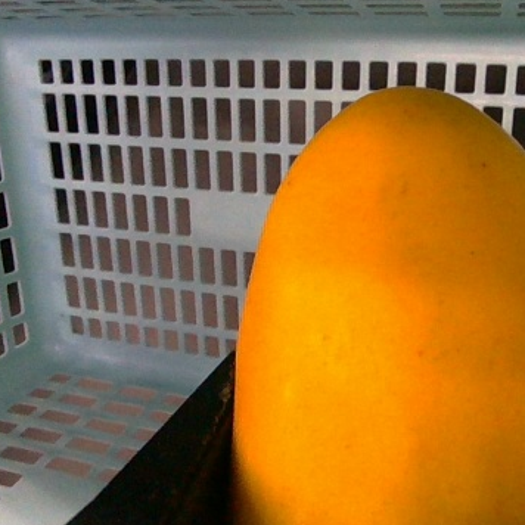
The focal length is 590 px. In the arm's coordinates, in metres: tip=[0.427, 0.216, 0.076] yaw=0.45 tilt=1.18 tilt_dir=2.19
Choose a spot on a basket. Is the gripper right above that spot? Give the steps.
Basket: at (109, 56)
Going straight down, the gripper lands at: (384, 365)
Offset right in the image ≈ -0.161 m
Offset up in the image ≈ 0.218 m
Image right, in the arm's axes = (cos(yaw), sin(yaw)) = (cos(0.45), sin(0.45)) = (0.900, 0.435)
Image up, in the arm's axes = (-sin(yaw), cos(yaw)) = (-0.435, 0.900)
Move = offset right × image right + offset up × image up = -0.161 × (0.900, 0.435) + 0.218 × (-0.435, 0.900) = (-0.240, 0.126) m
Goal = tip + move = (0.427, 0.216) + (-0.240, 0.126) = (0.187, 0.342) m
Distance to move = √((-0.240)² + 0.126²) = 0.271 m
Lined up (within 0.02 m)? 0.271 ≥ 0.02, so no
